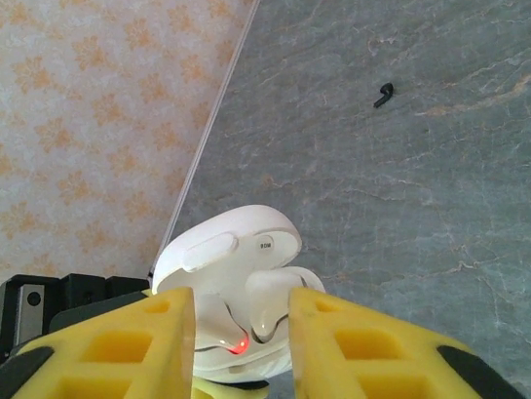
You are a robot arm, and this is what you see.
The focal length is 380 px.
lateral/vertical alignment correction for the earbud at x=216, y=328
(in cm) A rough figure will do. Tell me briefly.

Roughly 1 centimetre to the left and 1 centimetre down.

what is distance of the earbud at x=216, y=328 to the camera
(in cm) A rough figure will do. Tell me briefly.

It's about 10 centimetres away.

